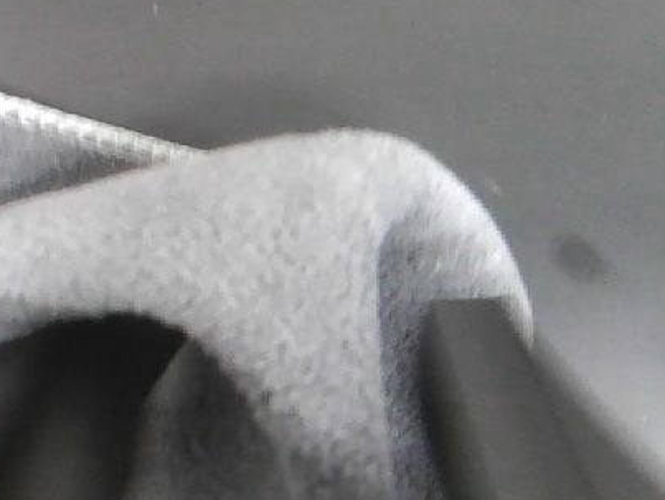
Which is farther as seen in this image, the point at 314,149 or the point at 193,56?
the point at 193,56

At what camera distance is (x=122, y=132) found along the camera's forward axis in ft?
0.55

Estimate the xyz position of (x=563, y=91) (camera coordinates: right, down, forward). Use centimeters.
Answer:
(5.4, -3.7, 19.1)

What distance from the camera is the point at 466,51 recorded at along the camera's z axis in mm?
189

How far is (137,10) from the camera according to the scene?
17.9cm

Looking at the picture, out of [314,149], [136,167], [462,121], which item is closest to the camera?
[314,149]

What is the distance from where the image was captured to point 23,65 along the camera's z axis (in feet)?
0.57

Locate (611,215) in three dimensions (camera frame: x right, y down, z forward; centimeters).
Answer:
(6.2, -0.8, 18.6)

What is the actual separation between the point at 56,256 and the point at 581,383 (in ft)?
0.37

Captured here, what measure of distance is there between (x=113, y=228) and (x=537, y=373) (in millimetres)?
59

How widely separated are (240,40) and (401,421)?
0.11 meters

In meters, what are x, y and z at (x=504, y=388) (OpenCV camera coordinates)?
(0.018, 0.015, 0.091)

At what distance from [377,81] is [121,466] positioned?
11.7 centimetres

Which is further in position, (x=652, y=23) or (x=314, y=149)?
(x=652, y=23)

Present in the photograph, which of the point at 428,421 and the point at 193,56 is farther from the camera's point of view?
the point at 193,56

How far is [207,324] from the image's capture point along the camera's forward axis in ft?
0.34

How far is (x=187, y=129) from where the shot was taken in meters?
0.17

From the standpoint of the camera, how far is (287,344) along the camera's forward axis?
0.10m

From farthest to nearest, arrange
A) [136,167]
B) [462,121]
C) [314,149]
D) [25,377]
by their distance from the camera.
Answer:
[462,121] > [136,167] > [314,149] > [25,377]

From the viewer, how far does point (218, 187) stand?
0.11 metres

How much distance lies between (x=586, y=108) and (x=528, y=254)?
0.04 meters

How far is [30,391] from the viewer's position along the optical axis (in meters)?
0.09
